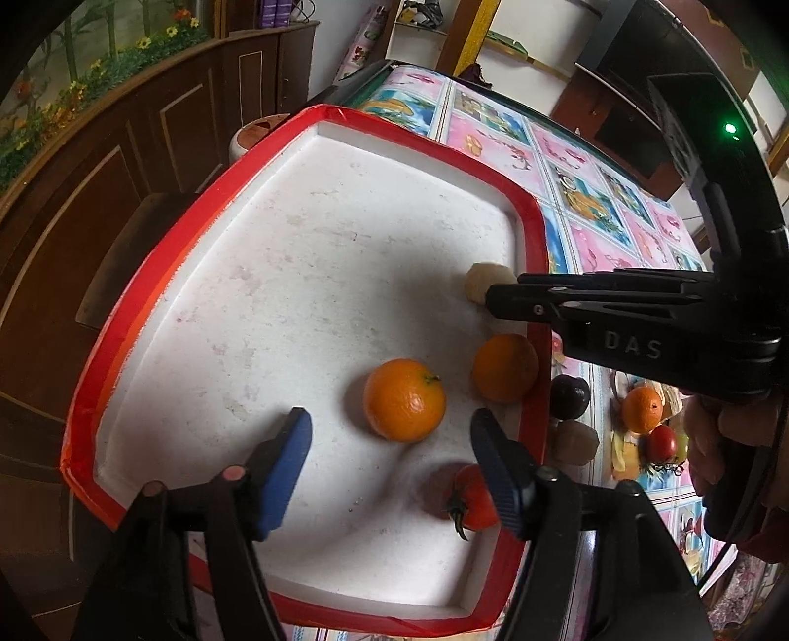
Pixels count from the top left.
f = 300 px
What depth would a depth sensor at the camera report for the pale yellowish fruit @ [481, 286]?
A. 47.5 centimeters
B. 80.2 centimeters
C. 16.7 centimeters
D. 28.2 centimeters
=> C
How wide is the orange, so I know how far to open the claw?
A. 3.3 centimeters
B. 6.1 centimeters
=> A
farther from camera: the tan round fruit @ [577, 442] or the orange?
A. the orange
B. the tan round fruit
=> B
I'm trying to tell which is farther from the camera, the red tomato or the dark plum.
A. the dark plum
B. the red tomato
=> A
